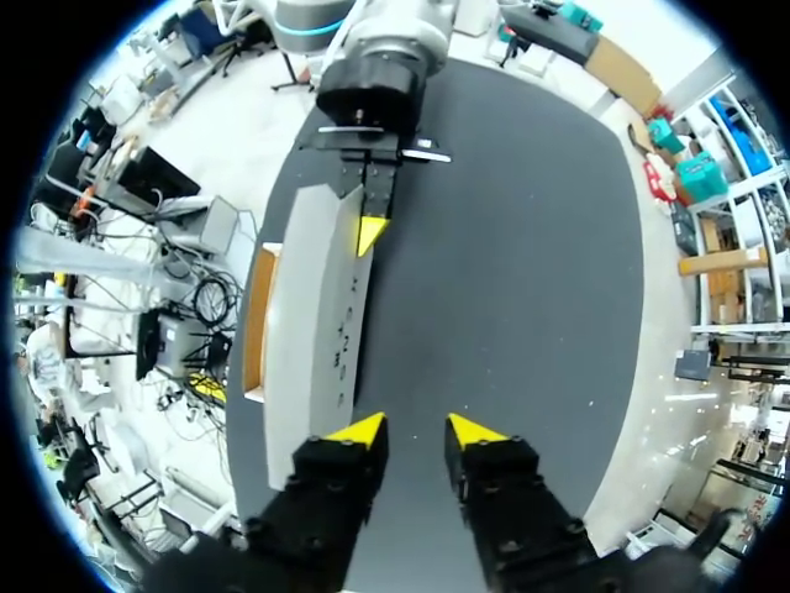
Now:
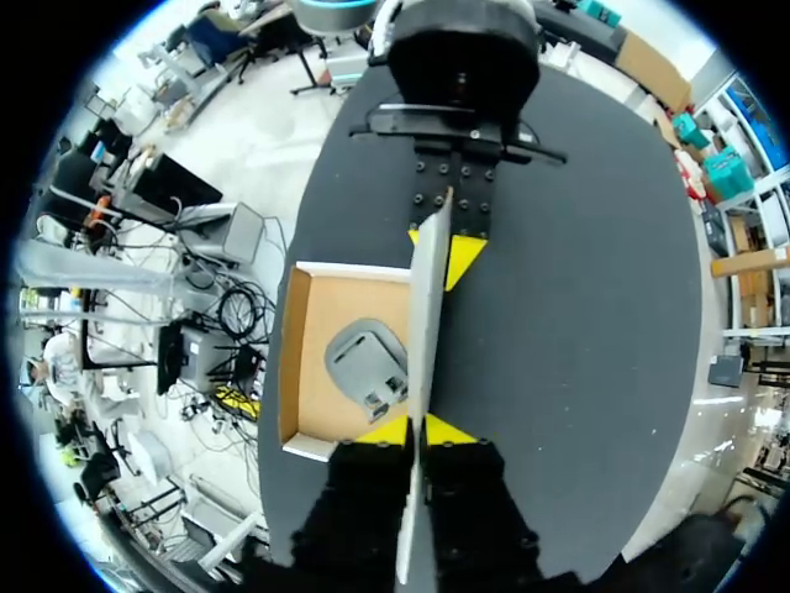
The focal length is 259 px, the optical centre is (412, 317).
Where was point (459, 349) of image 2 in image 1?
[388, 315]
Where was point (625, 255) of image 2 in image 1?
[551, 240]
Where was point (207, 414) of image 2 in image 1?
[182, 403]
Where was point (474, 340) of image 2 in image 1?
[400, 308]
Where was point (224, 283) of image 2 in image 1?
[199, 273]
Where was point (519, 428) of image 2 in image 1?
[443, 387]
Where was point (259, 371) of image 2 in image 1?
[230, 357]
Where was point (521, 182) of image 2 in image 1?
[451, 179]
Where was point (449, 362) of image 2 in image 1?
[380, 326]
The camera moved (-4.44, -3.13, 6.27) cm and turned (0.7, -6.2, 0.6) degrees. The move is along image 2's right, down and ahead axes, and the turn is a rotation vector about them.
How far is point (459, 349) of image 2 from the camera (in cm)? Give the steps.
Same point in image 1: (388, 315)
Lens distortion: small
Corrected for the turn = (388, 315) rotated by (-0.7, 6.2, -0.6) degrees = (416, 318)
Disparity in x = 416 - 459 = -43 px
Pixels from centre = 416 - 412 = 4 px
Depth = (focal length × move right - pixels from centre × move ahead) / disparity = (259 × (-4.44) - 4 × 6.27) / (-43) = (-1149.96 - 25.08) / (-43) = -1175.04 / (-43) = 27.3 cm
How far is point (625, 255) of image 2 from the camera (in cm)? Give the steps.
Same point in image 1: (551, 240)
Lens distortion: too large to triangulate
Depth ≈ 26.3 cm
